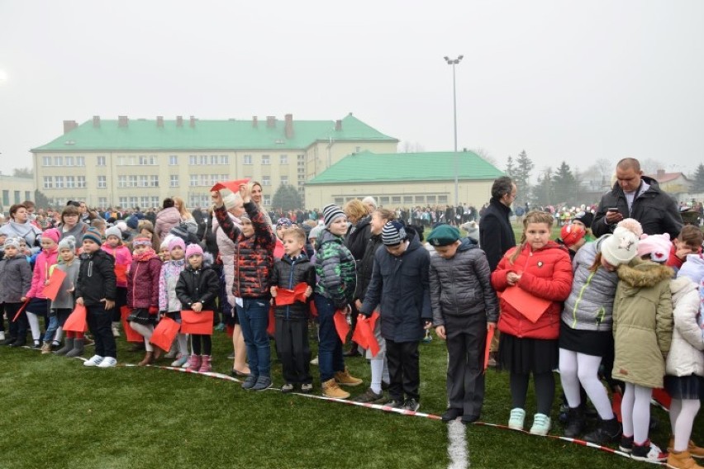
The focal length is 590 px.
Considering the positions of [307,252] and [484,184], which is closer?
[307,252]

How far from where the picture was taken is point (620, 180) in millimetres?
5375

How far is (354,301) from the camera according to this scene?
6.59 meters

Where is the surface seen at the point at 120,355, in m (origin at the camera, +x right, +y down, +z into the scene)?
(-3.16, 1.65, 8.02)

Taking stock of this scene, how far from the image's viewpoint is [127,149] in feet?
248

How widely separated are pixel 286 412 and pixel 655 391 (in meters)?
3.18

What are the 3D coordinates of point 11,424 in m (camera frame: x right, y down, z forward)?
(-3.13, 1.75, 5.41)

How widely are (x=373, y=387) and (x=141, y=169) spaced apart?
76.7m

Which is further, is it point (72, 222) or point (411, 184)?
point (411, 184)

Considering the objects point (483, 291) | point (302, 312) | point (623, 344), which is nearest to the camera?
point (623, 344)

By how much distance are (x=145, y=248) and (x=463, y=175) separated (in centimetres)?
5587

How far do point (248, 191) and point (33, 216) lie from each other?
13693 mm

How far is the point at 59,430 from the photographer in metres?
5.21

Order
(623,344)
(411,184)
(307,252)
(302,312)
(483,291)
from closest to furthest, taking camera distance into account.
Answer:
(623,344)
(483,291)
(302,312)
(307,252)
(411,184)

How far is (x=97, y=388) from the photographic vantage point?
21.1 ft

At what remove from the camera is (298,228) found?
6047mm

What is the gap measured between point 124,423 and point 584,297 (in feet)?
13.6

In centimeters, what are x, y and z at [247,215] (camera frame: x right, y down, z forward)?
(-107, -20, 603)

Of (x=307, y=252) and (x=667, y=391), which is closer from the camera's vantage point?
(x=667, y=391)

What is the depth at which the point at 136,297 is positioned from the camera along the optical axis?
7453mm

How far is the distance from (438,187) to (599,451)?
57499 mm

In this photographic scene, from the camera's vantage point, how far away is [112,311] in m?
7.73

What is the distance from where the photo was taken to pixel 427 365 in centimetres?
708
